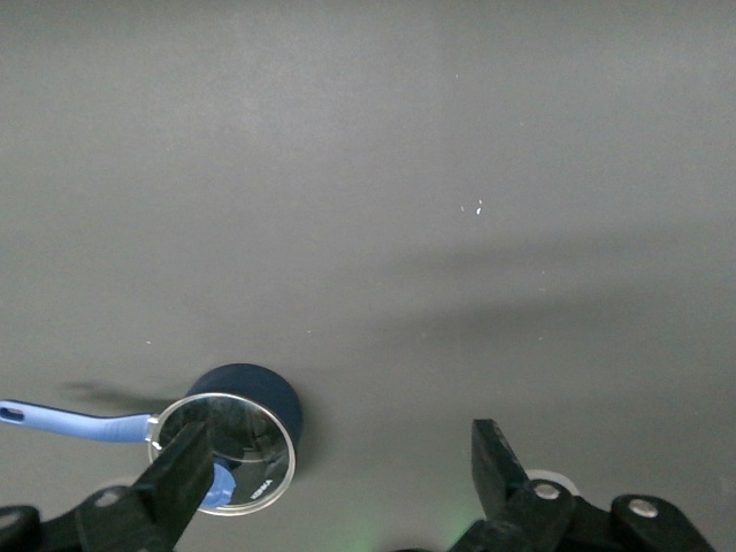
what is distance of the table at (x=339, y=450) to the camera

Somewhere near 61.7 centimetres.

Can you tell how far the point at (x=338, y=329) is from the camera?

Its depth is about 56.6 centimetres.

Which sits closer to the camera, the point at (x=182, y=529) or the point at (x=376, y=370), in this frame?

the point at (x=182, y=529)

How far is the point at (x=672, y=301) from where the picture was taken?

Estimated at 54.7 centimetres.

